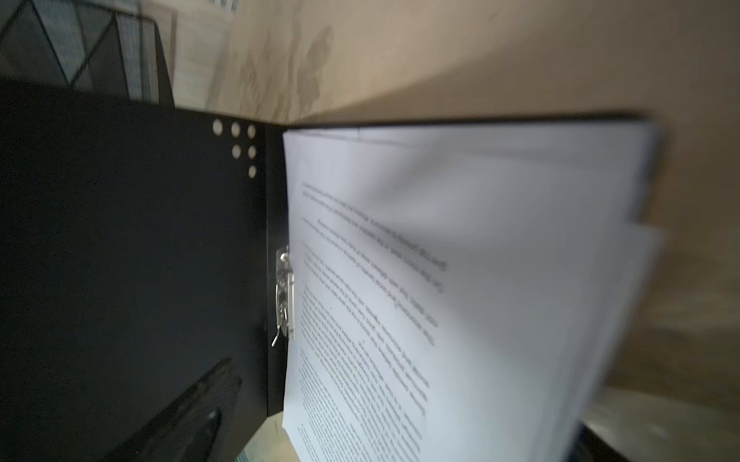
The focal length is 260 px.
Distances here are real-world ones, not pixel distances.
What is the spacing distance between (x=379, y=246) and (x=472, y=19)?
98mm

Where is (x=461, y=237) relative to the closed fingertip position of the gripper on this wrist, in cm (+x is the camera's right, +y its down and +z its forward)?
(4.0, -4.7, 1.2)

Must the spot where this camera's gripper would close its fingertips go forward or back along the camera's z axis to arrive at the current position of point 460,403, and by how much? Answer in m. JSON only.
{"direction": "forward", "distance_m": 0.019}

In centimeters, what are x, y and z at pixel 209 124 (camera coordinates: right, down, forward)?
(-10.0, -6.2, 16.6)

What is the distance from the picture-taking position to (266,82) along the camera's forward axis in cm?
28.1

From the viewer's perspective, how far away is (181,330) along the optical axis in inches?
6.96

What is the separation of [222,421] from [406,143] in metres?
0.124

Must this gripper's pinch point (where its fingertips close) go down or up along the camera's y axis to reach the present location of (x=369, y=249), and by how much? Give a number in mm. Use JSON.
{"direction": "up", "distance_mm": 39}

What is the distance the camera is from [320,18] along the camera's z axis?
0.183 metres

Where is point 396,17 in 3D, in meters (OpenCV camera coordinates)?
(0.015, -0.096, 0.126)

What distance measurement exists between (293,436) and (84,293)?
229mm

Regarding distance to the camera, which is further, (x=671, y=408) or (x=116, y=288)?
(x=116, y=288)

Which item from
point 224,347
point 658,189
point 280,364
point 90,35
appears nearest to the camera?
point 658,189

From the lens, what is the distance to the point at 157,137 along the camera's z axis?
147 mm

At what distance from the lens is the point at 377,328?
145mm

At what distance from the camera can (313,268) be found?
200 millimetres

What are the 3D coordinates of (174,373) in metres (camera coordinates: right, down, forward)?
(-0.132, 0.094, 0.179)

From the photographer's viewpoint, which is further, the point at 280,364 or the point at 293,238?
the point at 280,364

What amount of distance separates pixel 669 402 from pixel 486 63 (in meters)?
0.107

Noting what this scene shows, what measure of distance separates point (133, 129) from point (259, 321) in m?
0.156

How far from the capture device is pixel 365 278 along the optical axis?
14.9 centimetres

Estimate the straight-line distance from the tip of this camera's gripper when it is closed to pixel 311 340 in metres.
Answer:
0.130

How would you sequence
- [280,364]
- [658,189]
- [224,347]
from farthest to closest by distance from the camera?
[280,364] > [224,347] > [658,189]

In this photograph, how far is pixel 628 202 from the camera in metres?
0.069

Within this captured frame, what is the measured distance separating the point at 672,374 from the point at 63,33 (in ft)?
2.025

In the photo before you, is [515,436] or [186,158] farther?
[186,158]

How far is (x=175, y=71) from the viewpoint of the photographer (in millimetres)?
478
